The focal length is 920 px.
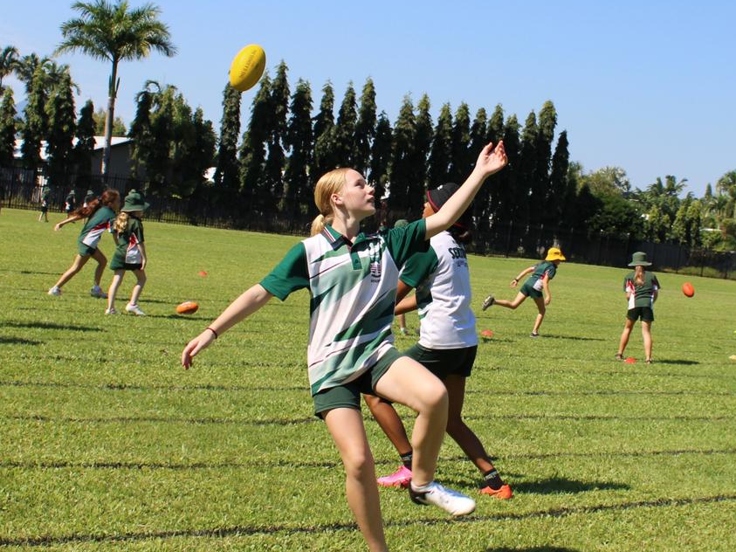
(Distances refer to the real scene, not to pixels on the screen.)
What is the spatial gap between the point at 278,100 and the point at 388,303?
2039 inches

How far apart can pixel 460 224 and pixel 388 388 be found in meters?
2.10

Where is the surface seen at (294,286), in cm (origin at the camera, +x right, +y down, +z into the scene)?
(-35, 5, 433)

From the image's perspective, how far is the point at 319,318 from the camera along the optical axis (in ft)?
14.4

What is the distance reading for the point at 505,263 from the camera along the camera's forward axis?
4764 centimetres

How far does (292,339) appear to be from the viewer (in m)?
12.2

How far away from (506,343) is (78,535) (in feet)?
33.3

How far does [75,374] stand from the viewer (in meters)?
8.52

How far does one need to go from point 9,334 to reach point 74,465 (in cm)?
515

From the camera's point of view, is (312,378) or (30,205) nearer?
(312,378)

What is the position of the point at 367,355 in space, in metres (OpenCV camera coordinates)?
(0.00, 0.37, 4.33)

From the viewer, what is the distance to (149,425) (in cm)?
686

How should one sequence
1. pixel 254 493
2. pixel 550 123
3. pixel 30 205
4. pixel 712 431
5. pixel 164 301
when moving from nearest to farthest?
pixel 254 493 < pixel 712 431 < pixel 164 301 < pixel 30 205 < pixel 550 123

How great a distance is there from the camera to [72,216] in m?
13.9

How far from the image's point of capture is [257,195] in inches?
2139

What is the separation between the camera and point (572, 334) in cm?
1640

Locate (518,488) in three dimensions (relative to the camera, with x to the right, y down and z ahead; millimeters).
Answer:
(997, 1412, 6096)

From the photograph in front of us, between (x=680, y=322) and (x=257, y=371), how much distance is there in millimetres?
14684

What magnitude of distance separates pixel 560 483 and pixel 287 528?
223 cm

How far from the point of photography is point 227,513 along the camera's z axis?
5061mm

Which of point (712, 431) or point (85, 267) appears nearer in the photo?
point (712, 431)

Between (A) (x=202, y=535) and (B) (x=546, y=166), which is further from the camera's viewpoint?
(B) (x=546, y=166)

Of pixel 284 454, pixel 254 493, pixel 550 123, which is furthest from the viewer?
pixel 550 123
